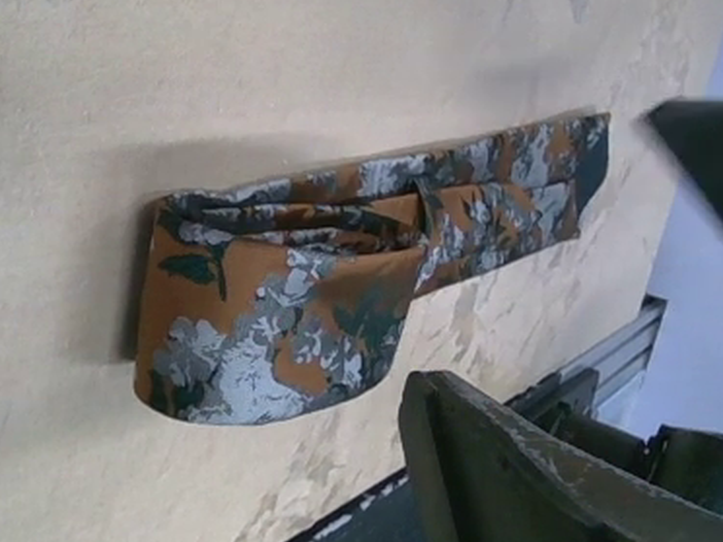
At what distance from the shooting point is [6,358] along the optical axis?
19.9 cm

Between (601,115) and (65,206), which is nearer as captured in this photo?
(65,206)

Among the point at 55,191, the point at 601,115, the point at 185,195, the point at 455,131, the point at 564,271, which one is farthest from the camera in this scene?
the point at 564,271

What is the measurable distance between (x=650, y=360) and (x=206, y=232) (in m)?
0.735

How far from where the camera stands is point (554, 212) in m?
0.486

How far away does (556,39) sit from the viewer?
1.423 feet

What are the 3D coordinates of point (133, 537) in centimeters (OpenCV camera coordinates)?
(-7.5, 8.7, 26.6)

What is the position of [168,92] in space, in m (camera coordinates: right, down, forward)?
(-0.052, -0.048, 0.217)

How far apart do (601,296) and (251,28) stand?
495 mm

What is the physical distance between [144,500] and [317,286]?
0.341 feet

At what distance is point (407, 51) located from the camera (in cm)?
31.5

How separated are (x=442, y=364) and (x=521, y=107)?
0.135 meters

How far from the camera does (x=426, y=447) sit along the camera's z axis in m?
0.147

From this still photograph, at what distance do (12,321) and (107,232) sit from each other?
0.035 metres

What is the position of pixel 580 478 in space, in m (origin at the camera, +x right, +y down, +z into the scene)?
(0.025, 0.024, 0.101)

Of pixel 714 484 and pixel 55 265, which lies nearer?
pixel 55 265

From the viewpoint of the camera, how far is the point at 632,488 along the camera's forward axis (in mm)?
100

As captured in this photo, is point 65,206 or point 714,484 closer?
point 65,206

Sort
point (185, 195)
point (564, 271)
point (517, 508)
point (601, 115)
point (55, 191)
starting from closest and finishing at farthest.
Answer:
point (517, 508) → point (55, 191) → point (185, 195) → point (601, 115) → point (564, 271)

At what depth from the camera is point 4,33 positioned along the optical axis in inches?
6.69

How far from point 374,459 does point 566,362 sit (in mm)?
281

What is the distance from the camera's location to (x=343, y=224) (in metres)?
0.252

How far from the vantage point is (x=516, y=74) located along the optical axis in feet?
1.327
